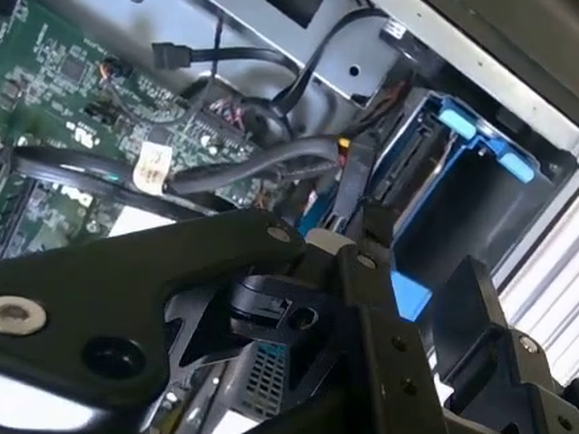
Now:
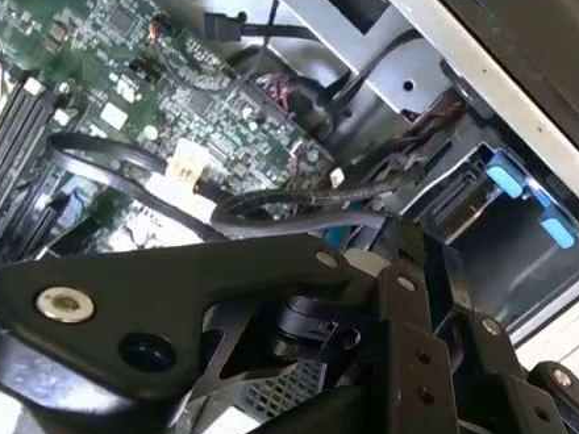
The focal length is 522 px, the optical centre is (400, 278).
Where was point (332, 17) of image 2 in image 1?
[273, 18]
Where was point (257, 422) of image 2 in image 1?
[254, 424]
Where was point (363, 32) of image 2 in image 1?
[304, 26]
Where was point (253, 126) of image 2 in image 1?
[213, 152]
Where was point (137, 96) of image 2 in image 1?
[96, 141]
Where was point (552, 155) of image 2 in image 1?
[496, 86]
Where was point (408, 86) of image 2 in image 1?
[354, 71]
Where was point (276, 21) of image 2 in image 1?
[222, 45]
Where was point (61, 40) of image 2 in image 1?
[15, 97]
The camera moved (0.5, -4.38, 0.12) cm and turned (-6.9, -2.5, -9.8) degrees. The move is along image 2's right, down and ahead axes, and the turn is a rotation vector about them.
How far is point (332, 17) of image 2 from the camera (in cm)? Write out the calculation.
Same point in image 1: (273, 18)
Lens distortion: small
Without the rotation = (273, 18) rotated by (6.9, 2.5, 9.8) degrees = (343, -81)
Disparity in y = -81 - 17 = -98 px
Pixels from centre = -81 - 278 = -359 px
Depth = (focal length × move down - pixels from centre × move ahead) / disparity = (522 × (-4.38) - (-359) × 0.12) / (-98) = (-2286.36 - (-43.08)) / (-98) = -2243.28 / (-98) = 22.9 cm
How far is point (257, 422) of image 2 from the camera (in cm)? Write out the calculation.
Same point in image 1: (254, 424)
Lens distortion: small
Without the rotation = (254, 424) rotated by (6.9, 2.5, 9.8) degrees = (265, 333)
Disparity in y = 333 - 422 = -89 px
Pixels from centre = 333 - 278 = 55 px
Depth = (focal length × move down - pixels from centre × move ahead) / disparity = (522 × (-4.38) - 55 × 0.12) / (-89) = (-2286.36 - 6.6) / (-89) = -2292.96 / (-89) = 25.8 cm
